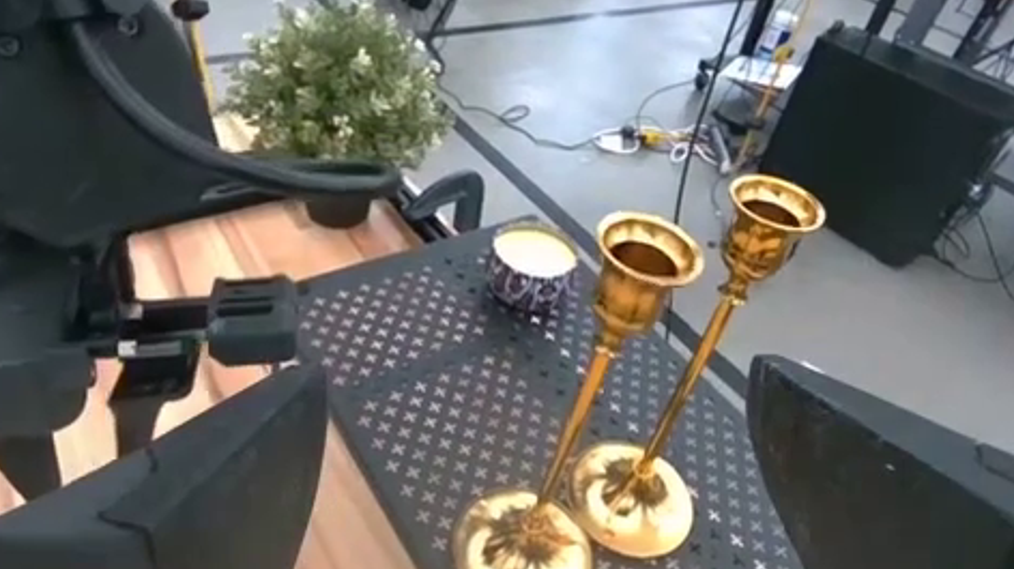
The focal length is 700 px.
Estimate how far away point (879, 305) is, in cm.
212.4
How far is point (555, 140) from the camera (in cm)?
261.3
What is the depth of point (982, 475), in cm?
6.7
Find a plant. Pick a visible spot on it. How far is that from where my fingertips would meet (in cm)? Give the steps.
Where the fingertips would meet: pixel (545, 384), depth ≈ 10.9 cm
Plant: pixel (334, 91), depth ≈ 58.9 cm
Forward = object depth - fingertip depth = 58.9 - 10.9 = 48.0 cm
Right of the fingertips ≈ -13.1 cm
Down from the fingertips ≈ -16.6 cm
Straight-line distance = √(forward² + right² + down²) = √(48.0² + (-13.1)² + (-16.6)²) = 52.5 cm
